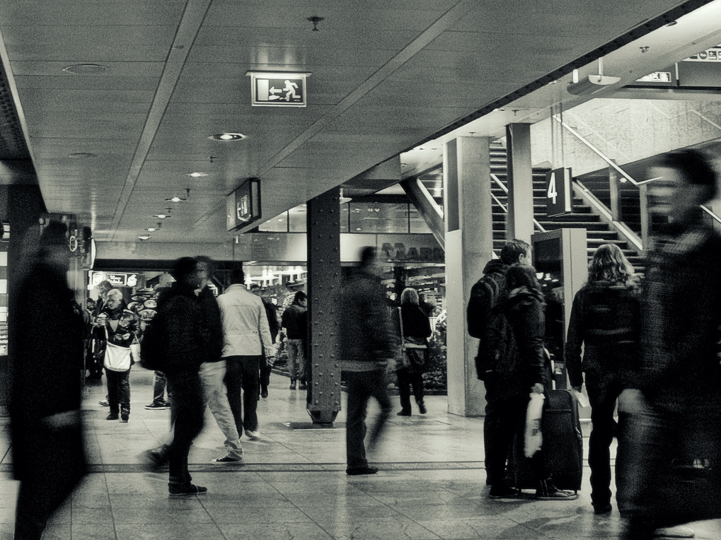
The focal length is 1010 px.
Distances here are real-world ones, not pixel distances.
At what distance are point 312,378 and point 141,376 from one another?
12642 millimetres

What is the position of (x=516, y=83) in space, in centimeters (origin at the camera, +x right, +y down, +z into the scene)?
(118, -143, 777)

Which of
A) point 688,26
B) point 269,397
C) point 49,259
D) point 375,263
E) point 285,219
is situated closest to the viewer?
point 49,259

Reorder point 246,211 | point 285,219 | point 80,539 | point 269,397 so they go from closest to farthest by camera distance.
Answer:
1. point 80,539
2. point 246,211
3. point 269,397
4. point 285,219

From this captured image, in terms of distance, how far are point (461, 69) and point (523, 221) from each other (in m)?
6.82

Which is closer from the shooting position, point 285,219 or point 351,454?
point 351,454

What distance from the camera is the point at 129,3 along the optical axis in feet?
18.7

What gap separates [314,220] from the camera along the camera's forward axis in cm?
1369

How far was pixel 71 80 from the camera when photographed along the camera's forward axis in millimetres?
7391

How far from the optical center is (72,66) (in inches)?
275

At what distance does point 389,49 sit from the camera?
6804 mm

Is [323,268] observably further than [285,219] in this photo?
No

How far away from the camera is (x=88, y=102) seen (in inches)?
320

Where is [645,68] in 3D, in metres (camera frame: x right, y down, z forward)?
(3.17, -2.25, 11.46)

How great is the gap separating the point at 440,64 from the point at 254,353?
4.24 meters

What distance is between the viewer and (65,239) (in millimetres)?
4896

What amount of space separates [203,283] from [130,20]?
112 inches

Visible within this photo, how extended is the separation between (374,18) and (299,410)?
1001cm

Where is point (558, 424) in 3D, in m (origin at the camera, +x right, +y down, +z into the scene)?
(1.41, 1.10, 7.31)

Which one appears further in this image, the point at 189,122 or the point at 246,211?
the point at 246,211

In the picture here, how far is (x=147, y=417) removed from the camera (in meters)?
14.5

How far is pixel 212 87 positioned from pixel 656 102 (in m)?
11.7

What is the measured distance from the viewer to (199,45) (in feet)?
21.7
